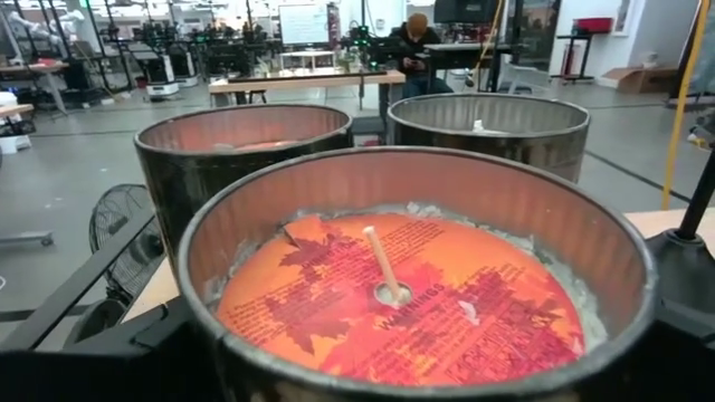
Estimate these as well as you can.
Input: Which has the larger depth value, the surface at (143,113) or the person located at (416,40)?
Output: The surface at (143,113)
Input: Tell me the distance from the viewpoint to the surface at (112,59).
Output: 5.34 meters
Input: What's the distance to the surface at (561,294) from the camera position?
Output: 0.09 meters
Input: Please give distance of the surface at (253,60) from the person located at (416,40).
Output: 1.64 meters
